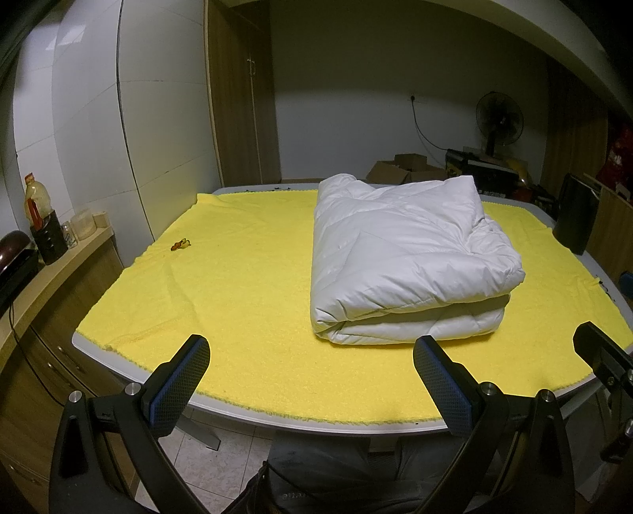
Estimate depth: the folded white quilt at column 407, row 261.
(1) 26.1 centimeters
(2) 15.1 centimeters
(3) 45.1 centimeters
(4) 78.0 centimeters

(1) 26.1 centimeters

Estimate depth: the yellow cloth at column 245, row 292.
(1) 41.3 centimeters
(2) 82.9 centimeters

(1) 41.3 centimeters

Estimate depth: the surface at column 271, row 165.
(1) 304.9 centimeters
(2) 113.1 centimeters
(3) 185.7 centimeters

(3) 185.7 centimeters

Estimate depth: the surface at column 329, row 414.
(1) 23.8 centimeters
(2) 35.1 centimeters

(1) 23.8 centimeters

